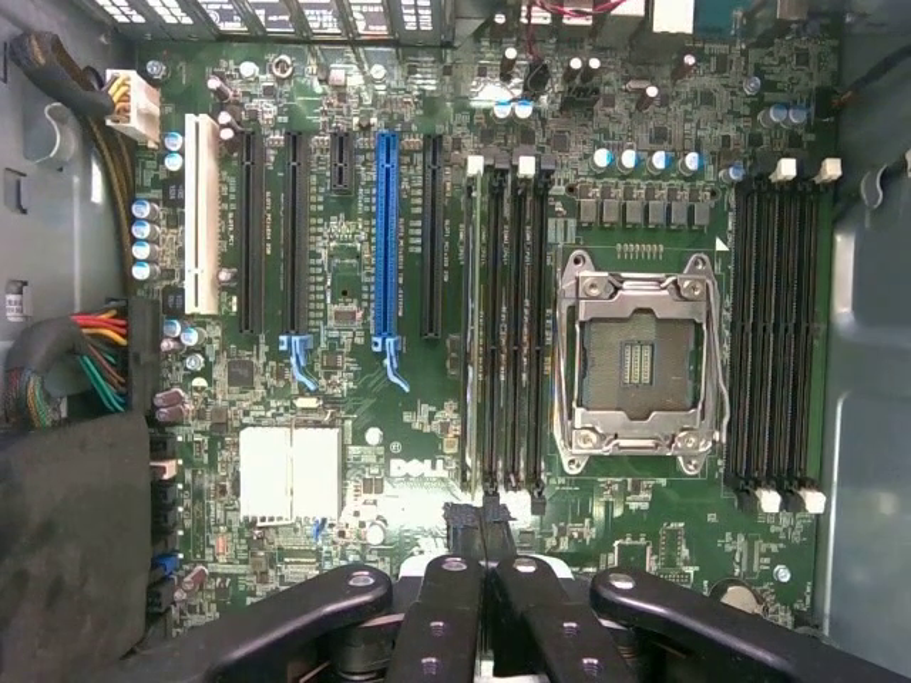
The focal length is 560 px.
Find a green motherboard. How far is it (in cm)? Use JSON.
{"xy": [330, 433], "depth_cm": 25.2}
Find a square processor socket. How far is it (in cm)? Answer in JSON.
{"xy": [641, 377], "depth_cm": 25.9}
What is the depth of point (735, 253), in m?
0.259
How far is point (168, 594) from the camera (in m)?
0.254
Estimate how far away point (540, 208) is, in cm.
25.5
